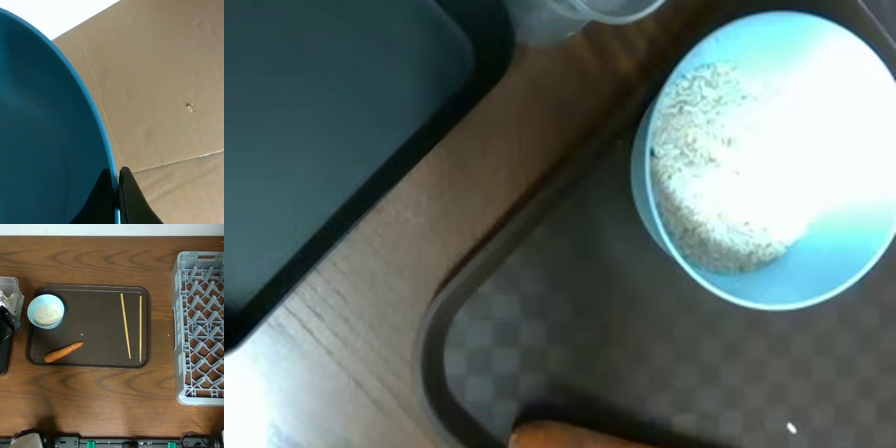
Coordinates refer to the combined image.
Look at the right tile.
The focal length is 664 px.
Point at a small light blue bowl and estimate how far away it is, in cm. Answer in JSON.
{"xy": [775, 153], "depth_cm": 30.3}
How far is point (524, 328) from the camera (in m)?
0.301
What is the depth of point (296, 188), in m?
0.280
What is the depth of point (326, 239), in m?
0.284
